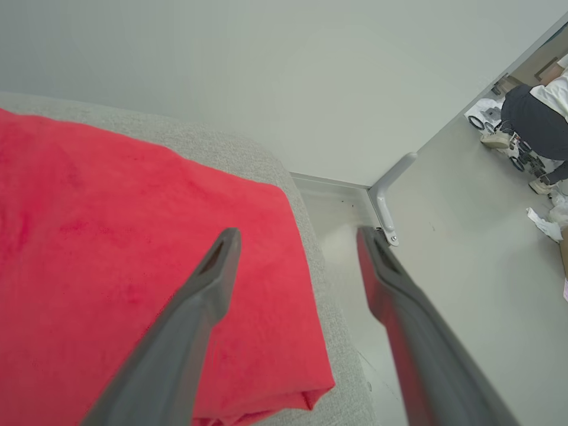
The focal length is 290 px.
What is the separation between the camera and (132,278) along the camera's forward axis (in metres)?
0.15

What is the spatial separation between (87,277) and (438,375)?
152 mm

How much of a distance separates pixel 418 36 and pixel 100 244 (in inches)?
25.99

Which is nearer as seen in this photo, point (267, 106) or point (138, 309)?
point (138, 309)

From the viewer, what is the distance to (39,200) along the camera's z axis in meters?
0.15

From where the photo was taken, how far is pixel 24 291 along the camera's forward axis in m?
0.13

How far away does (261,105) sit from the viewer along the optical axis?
605mm

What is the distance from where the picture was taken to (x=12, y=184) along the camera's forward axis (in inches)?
5.64

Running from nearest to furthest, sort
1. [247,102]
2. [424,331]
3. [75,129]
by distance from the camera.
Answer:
1. [424,331]
2. [75,129]
3. [247,102]

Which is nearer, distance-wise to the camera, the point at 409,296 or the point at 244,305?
the point at 409,296

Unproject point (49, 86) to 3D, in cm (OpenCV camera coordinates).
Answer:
(-38.9, -21.0, 47.6)

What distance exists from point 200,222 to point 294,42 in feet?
1.51

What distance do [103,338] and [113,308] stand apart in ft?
0.05

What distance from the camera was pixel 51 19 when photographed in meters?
0.40

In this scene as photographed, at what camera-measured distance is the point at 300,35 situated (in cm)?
51.5

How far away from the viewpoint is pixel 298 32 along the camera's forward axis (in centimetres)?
51.1

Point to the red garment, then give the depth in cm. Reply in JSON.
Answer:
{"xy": [86, 236], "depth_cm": 15.2}

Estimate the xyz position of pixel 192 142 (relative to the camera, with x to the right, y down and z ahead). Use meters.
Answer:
(-0.091, -0.071, 0.293)
